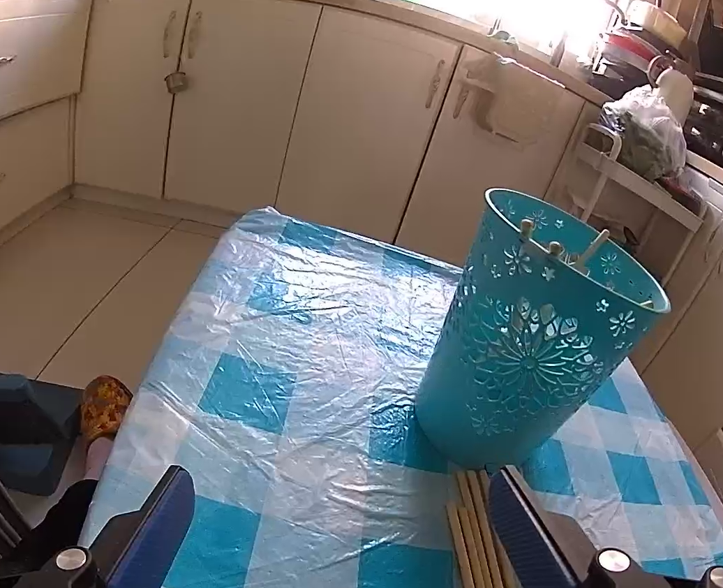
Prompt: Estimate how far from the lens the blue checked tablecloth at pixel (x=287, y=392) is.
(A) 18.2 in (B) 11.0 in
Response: B

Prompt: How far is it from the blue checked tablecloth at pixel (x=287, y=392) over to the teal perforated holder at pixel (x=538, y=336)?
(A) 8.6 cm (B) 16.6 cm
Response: B

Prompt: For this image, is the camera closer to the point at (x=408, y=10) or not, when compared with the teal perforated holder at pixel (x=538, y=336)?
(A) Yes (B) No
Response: B

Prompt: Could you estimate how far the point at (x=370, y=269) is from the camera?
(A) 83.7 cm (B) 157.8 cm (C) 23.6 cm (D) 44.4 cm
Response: D

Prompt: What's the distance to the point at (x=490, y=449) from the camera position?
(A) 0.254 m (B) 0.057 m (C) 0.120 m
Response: A

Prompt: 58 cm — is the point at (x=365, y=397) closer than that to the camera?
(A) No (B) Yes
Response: B

